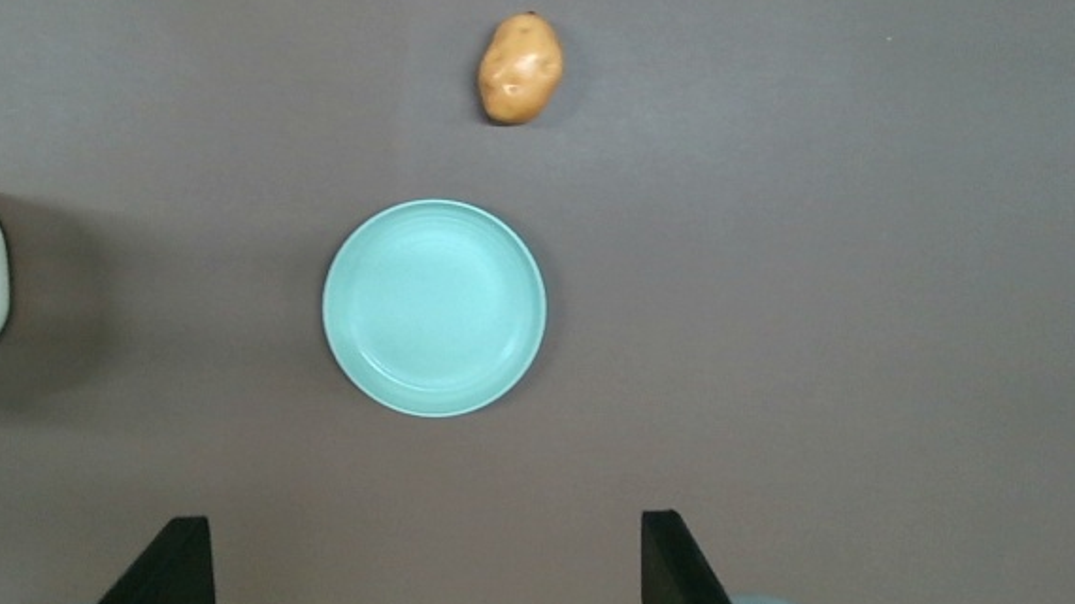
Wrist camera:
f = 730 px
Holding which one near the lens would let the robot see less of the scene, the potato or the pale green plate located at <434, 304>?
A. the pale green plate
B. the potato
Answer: A. the pale green plate
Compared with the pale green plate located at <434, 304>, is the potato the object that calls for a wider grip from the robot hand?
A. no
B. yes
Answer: A. no
